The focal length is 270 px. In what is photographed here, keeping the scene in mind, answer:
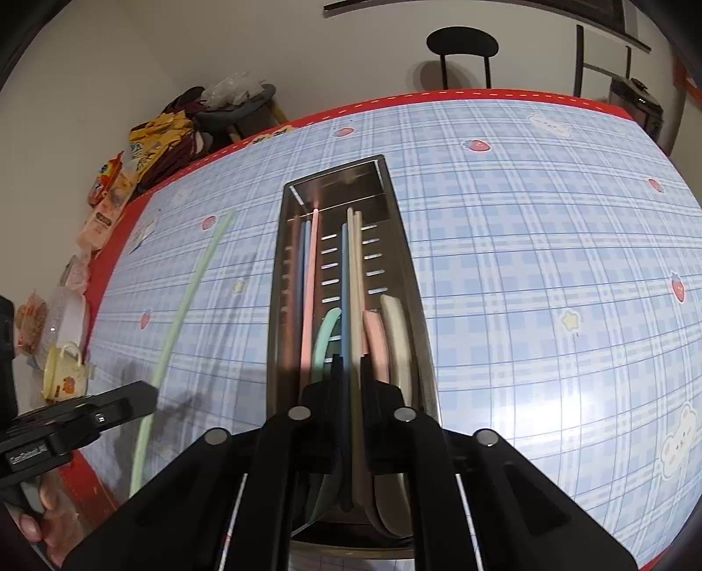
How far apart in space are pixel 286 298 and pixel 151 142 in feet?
3.128

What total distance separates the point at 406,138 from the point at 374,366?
26.7 centimetres

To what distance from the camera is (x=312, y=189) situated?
0.237m

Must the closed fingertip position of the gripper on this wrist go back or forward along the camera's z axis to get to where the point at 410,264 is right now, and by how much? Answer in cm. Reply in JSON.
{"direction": "forward", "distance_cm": 2.7}

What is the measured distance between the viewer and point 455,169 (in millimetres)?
236

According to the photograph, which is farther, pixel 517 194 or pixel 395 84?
pixel 395 84

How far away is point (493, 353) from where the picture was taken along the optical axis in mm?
154

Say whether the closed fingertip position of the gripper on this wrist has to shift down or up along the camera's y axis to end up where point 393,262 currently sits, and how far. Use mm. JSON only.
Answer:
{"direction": "up", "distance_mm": 59}

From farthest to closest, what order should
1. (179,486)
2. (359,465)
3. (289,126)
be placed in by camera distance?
(289,126) > (359,465) > (179,486)

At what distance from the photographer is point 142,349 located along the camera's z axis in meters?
0.262

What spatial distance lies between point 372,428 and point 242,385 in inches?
6.26

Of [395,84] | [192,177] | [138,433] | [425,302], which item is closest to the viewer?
[425,302]

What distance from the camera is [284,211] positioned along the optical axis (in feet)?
0.713

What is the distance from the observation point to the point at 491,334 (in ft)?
0.526

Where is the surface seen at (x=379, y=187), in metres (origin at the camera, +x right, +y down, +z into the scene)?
(0.028, -0.098, 0.240)

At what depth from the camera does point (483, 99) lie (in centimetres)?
29.0

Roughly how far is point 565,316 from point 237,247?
31.5cm

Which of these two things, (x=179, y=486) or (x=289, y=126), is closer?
(x=179, y=486)

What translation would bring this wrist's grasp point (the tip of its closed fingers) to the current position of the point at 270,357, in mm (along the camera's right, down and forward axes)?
(-50, 3, 29)

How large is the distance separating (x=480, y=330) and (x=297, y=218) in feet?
0.573

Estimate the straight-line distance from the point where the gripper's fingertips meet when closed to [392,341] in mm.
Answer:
33

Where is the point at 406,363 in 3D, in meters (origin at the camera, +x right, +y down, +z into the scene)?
(0.031, 0.039, 0.142)

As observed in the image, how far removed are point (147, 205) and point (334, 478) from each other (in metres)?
0.666

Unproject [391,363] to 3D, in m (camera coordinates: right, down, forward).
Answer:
(0.024, 0.040, 0.150)

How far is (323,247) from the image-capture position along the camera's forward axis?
0.237 m

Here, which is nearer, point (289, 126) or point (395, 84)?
point (289, 126)

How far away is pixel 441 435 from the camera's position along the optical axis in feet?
0.226
